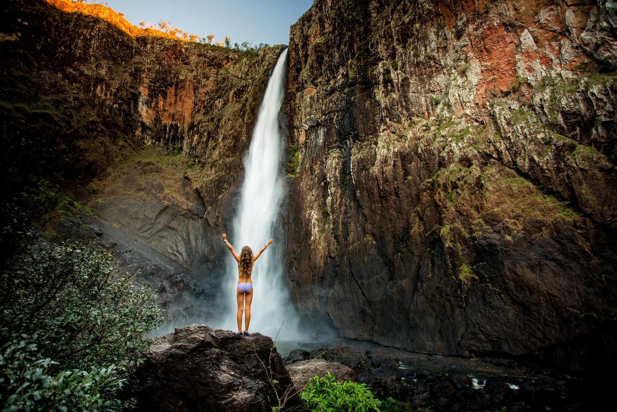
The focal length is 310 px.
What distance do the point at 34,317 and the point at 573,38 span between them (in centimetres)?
1961

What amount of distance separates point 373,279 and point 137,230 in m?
19.8

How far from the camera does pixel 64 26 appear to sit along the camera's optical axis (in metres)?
30.8

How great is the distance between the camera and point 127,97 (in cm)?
3197

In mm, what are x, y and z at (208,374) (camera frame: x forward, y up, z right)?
(4914, -2714, -1618)

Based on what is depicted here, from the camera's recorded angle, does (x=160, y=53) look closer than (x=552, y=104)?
No

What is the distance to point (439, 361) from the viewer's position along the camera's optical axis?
12.2m

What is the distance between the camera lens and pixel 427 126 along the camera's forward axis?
1595cm

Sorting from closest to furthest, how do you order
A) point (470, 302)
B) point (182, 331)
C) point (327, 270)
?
point (182, 331)
point (470, 302)
point (327, 270)

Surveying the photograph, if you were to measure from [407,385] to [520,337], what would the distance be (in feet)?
16.4

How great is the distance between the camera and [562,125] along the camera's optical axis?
40.5ft

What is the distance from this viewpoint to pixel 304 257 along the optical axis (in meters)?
19.3

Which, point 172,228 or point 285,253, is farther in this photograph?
point 172,228

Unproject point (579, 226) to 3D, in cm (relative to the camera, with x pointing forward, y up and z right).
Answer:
(1087, -74, 966)

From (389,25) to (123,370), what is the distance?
21.7m

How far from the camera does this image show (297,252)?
1983cm

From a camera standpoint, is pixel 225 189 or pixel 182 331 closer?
pixel 182 331

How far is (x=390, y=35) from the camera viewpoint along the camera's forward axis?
62.5ft

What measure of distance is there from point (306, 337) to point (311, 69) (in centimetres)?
1908

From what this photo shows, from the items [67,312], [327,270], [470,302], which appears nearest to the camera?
[67,312]

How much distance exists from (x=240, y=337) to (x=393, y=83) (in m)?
17.0

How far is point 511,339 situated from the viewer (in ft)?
37.0

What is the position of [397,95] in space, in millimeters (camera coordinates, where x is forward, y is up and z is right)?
(17719, 6405, 5184)
